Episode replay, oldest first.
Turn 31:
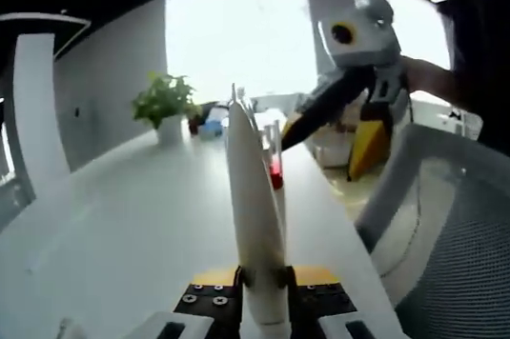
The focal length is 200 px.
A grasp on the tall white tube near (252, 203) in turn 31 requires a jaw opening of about 0.8 inches.
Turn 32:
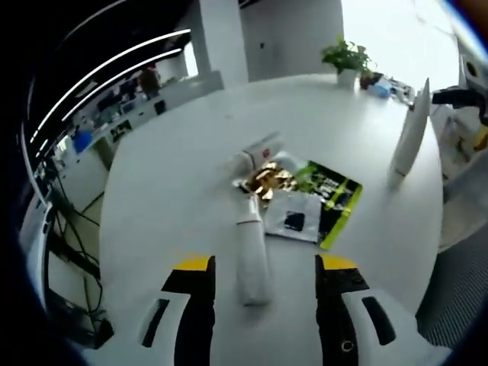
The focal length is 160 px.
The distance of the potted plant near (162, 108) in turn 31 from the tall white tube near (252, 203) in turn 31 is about 36.4 inches.
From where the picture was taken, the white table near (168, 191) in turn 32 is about 10.0 inches away.
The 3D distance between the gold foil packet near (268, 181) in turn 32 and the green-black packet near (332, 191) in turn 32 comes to 3.6 inches.
